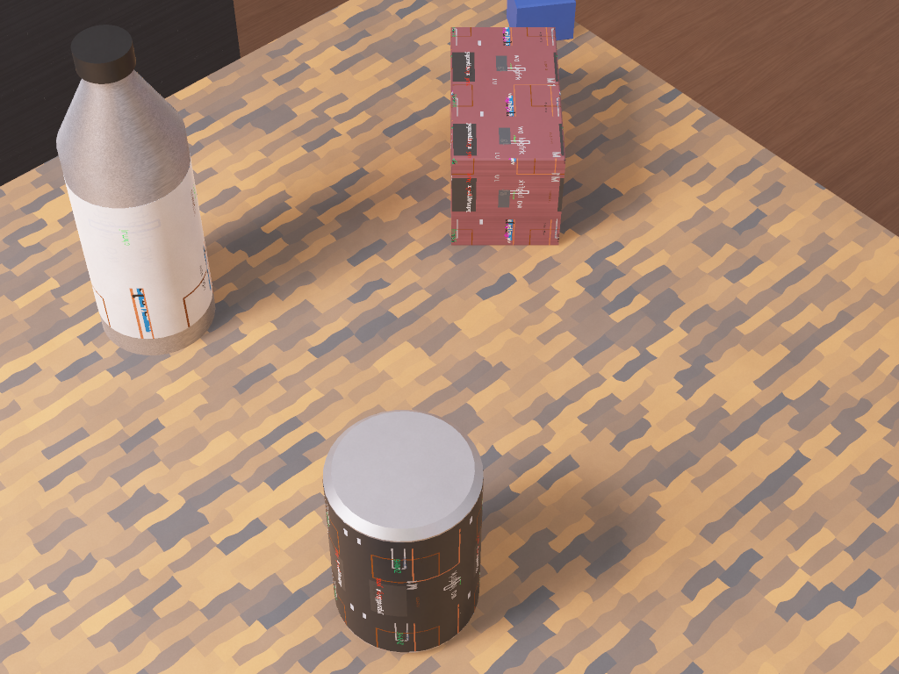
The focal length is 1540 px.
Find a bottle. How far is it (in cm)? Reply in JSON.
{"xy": [134, 200], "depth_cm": 79.5}
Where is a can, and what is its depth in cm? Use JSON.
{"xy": [405, 528], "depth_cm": 68.3}
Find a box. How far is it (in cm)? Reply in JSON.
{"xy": [506, 137], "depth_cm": 90.4}
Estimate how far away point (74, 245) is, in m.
0.946
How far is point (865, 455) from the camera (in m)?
0.846
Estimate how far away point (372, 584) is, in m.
0.717
